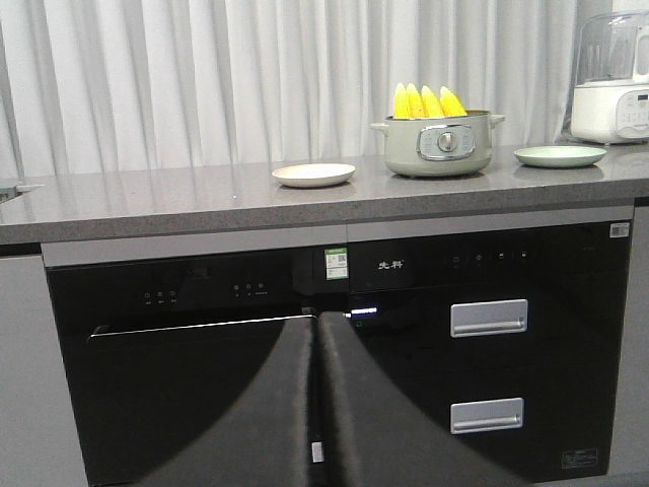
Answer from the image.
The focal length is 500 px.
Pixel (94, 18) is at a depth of 147 cm.
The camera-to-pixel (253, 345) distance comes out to 104 cm.
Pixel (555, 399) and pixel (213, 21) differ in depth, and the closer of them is pixel (555, 399).
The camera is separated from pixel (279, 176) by 113 cm.
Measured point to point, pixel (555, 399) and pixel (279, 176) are 79 cm apart.
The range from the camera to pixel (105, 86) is 152 cm.
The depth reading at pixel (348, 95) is 156 cm.
